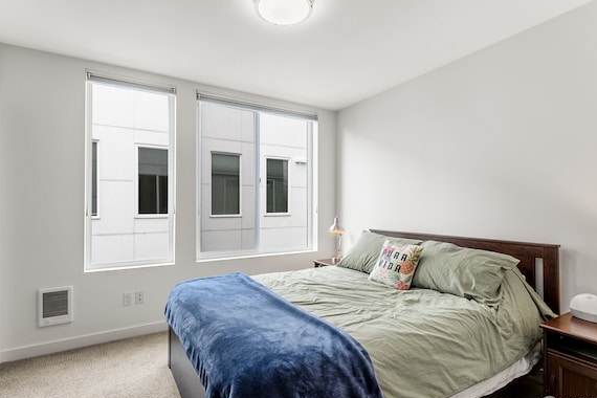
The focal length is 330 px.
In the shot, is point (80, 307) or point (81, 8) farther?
point (80, 307)

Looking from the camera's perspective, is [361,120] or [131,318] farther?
[361,120]

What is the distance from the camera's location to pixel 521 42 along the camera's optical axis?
2.45m

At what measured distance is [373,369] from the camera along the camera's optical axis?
4.59 ft

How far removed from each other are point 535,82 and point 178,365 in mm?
3220

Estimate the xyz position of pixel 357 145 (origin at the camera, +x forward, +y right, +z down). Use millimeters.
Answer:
(4067, 741, -674)

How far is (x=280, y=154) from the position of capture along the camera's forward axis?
440 cm

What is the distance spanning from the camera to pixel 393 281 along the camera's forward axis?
249 centimetres

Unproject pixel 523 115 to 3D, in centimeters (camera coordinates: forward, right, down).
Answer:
(245, 170, -63)

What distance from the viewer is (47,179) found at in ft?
9.20

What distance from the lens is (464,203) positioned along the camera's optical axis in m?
2.86

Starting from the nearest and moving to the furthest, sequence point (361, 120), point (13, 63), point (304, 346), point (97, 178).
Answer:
point (304, 346) < point (13, 63) < point (97, 178) < point (361, 120)

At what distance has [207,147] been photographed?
3943 mm

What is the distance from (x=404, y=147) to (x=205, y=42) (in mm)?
2152

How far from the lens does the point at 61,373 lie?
2.46m

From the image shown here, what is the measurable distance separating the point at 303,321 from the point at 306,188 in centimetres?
289

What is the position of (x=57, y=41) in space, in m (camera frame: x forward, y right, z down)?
(2.61, -1.93, -1.26)

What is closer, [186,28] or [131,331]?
[186,28]

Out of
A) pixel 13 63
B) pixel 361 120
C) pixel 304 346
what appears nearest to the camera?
pixel 304 346

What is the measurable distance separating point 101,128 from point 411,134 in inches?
125

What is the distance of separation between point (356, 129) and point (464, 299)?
2508 mm

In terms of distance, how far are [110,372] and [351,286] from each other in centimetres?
193

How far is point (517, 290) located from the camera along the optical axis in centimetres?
214
